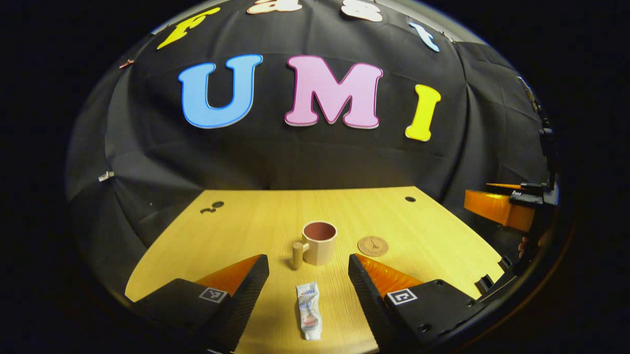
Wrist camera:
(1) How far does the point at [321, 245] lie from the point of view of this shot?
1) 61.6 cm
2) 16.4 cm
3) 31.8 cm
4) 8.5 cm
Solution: 3
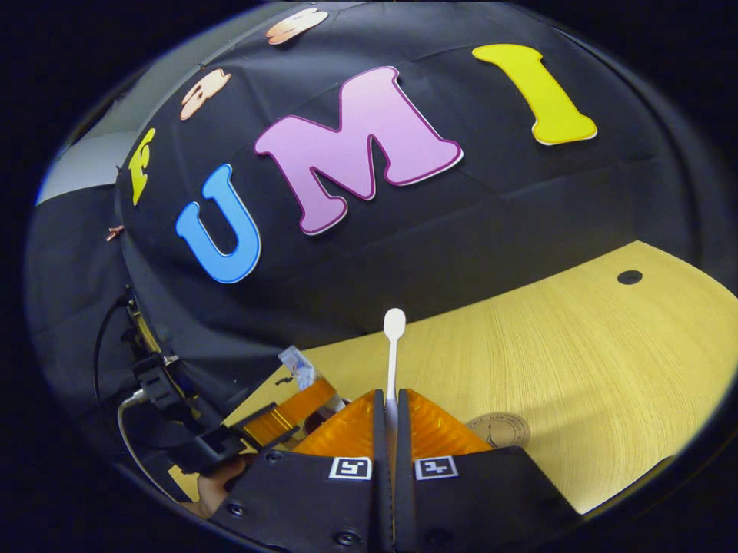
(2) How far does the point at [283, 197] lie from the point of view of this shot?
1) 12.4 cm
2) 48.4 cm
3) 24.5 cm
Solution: 2
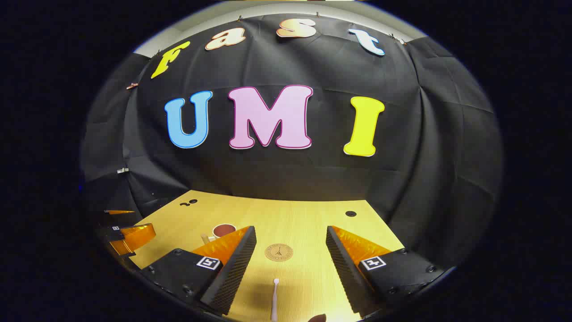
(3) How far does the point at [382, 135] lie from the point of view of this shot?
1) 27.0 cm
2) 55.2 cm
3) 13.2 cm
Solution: 2
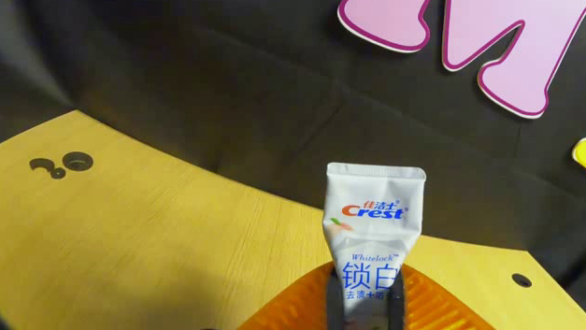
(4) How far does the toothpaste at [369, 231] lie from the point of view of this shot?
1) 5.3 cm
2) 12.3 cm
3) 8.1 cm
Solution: 2
